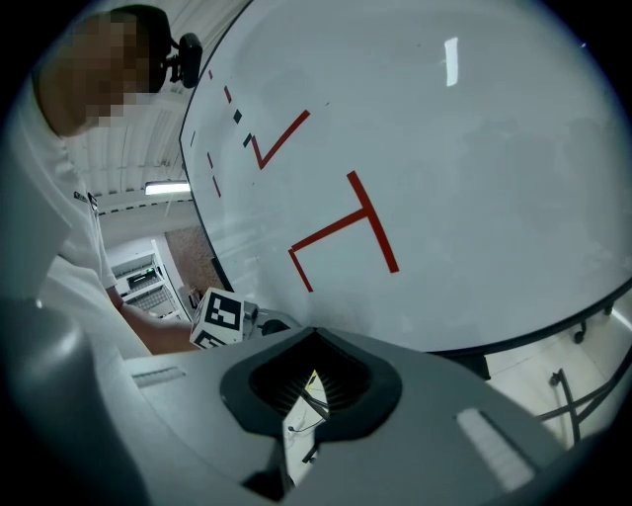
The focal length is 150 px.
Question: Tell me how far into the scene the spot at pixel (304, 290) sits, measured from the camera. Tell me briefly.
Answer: About 25.9cm from the camera.

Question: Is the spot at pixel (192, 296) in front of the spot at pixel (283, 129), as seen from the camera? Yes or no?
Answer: no

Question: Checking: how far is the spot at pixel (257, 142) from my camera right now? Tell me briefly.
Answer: 20.5cm or so.

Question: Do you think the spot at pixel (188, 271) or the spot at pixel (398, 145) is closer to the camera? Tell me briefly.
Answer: Closer: the spot at pixel (398, 145)

